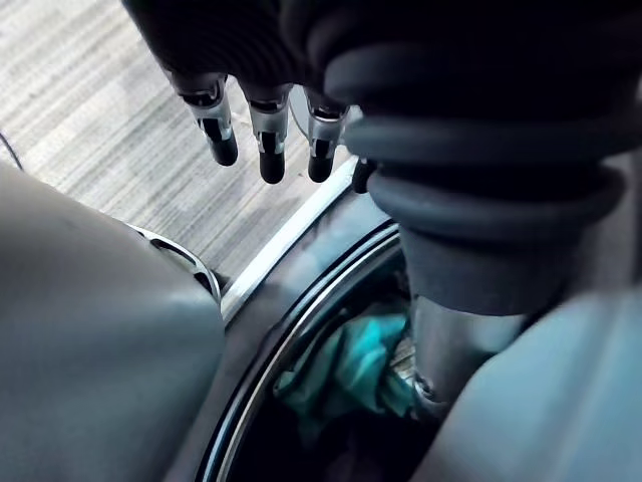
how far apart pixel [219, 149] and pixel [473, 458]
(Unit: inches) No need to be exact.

8 in

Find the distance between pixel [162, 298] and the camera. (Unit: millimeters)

111 mm

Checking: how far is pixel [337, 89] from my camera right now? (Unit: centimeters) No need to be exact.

6 cm

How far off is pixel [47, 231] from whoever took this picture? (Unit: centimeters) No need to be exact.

13 cm

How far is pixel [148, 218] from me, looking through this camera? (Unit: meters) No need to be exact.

0.55 m

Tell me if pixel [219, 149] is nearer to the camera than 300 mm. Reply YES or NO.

YES

